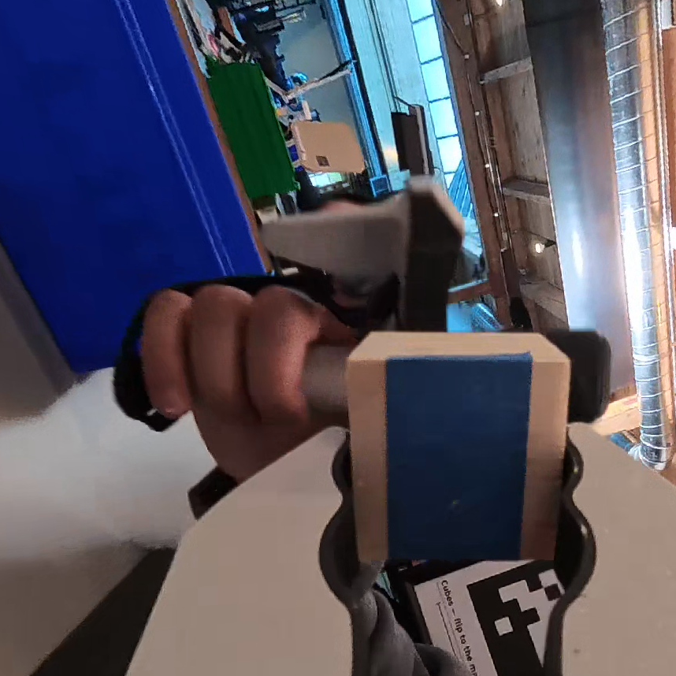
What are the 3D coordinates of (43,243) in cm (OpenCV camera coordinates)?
(-14.4, -4.1, 38.3)

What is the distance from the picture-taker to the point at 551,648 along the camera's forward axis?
0.219 feet

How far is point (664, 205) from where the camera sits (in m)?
3.824

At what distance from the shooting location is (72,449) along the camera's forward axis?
36.4 centimetres

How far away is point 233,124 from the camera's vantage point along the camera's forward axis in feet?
5.717

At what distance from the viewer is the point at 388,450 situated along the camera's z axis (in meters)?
0.111

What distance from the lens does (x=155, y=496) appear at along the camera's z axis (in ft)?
1.451

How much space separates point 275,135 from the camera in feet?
5.767

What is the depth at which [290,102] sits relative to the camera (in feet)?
13.268

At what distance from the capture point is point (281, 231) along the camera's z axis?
21.2cm
